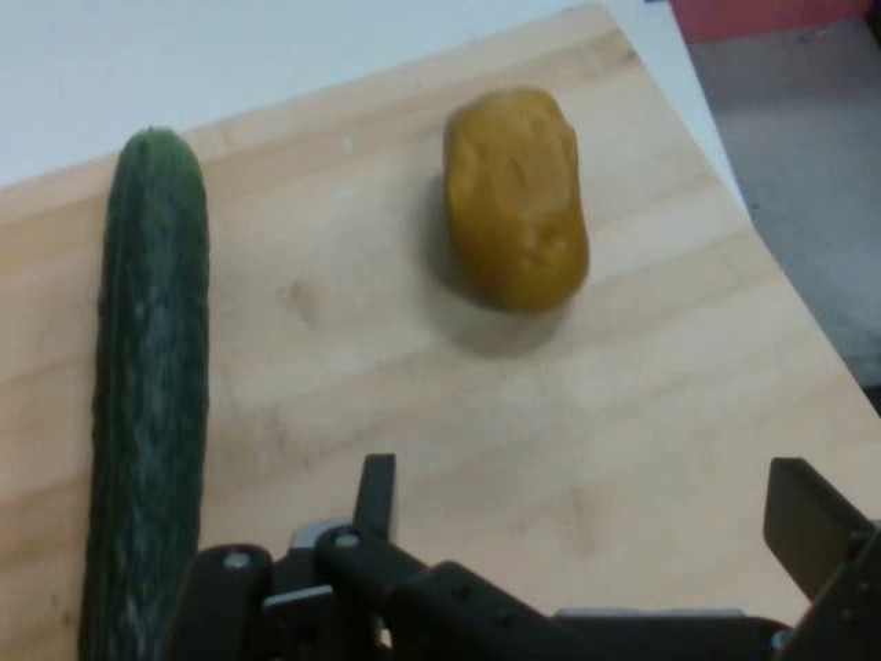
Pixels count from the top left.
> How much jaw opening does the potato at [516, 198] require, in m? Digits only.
0.051
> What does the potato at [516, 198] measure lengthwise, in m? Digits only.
0.092
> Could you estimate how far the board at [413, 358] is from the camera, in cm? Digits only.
33.1
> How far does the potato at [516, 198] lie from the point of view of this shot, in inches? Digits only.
12.1
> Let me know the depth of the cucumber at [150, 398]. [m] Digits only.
0.284
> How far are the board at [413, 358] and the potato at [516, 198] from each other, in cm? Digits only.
7.5
